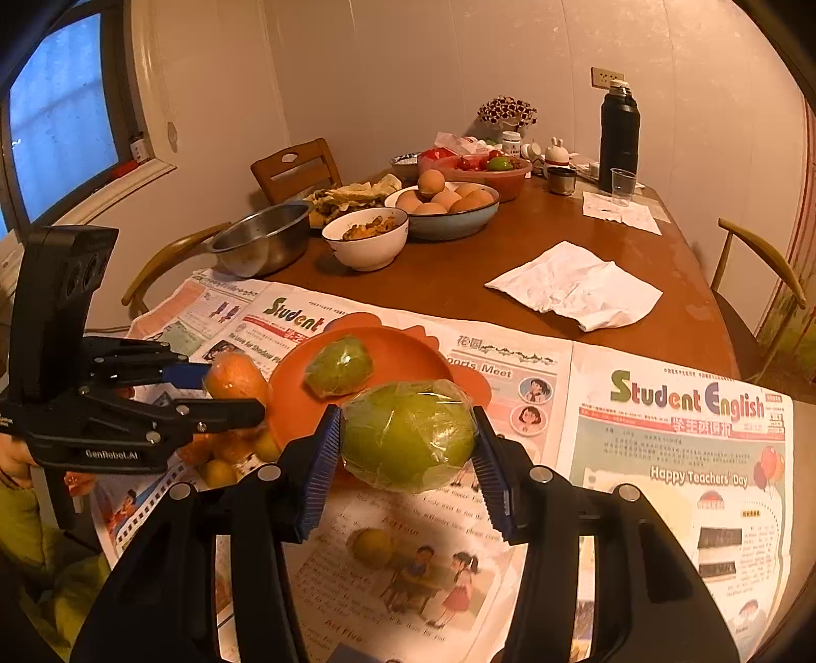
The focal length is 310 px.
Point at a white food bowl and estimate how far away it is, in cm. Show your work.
Pixel: (366, 254)
Edge pixels: (331, 249), (408, 229)
Size in pixels = √((408 - 331)² + (249 - 229)²) = 80 px
Actual size ≈ 9.8 cm
Distance from the camera = focal length × actual size / size in pixels = 310 × 9.8 / 80 = 38.0 cm
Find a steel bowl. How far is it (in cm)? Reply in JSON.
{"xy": [268, 240], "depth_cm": 39.3}
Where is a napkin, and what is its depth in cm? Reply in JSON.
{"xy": [567, 279], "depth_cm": 32.8}
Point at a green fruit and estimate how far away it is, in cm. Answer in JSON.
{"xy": [409, 436], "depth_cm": 9.5}
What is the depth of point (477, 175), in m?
0.491
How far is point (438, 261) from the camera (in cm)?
40.1
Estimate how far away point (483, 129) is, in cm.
92.4
